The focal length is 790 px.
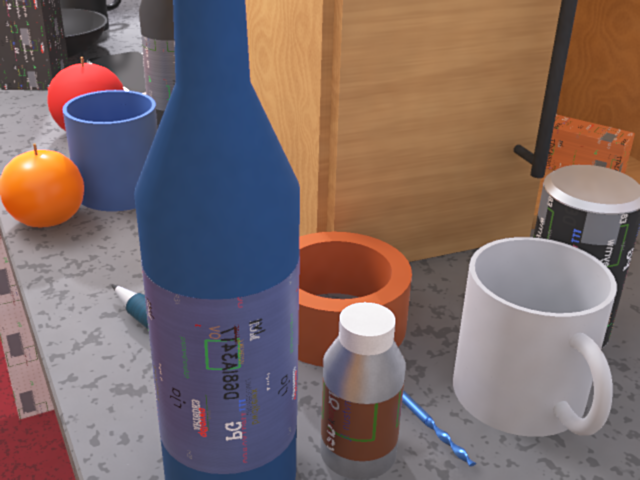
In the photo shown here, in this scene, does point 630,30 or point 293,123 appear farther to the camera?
point 630,30

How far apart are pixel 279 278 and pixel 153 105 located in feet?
1.329

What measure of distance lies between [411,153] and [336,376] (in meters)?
0.232

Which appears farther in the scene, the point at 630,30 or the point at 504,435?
the point at 630,30

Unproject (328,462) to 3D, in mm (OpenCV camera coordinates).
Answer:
(5, 131, 466)

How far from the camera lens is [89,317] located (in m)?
0.587

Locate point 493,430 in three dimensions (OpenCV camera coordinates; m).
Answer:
(0.109, 0.120, 0.497)

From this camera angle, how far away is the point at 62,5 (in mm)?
1175

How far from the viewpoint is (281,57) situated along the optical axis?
63.1 cm

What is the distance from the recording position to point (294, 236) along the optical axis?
0.366 metres

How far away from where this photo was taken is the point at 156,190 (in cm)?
34.1

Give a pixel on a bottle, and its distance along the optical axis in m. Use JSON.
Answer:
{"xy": [362, 394], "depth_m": 0.427}

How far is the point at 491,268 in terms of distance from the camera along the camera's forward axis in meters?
0.522

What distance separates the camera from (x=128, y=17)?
4.175 feet

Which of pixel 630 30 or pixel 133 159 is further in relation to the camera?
pixel 630 30

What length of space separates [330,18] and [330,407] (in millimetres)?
264

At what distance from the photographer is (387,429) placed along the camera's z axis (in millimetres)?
446

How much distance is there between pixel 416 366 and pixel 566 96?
0.484 m
